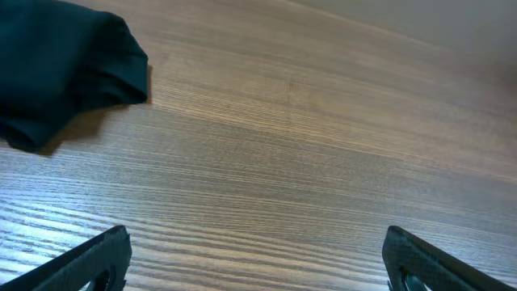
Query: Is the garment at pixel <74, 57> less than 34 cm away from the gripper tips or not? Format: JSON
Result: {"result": true}
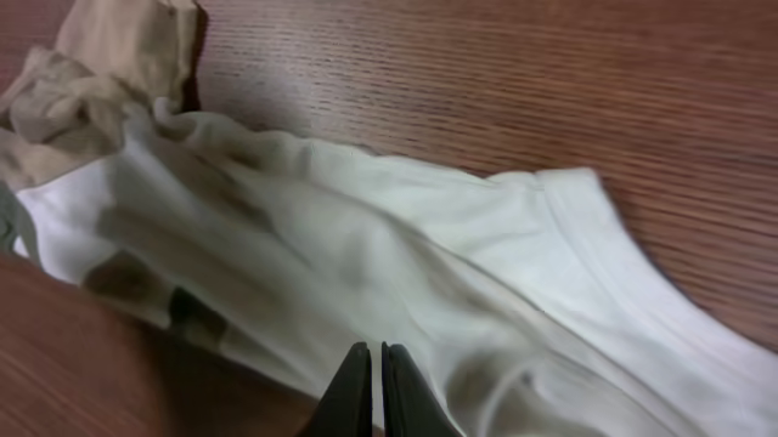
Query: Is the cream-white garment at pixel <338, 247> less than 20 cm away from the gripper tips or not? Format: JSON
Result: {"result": true}
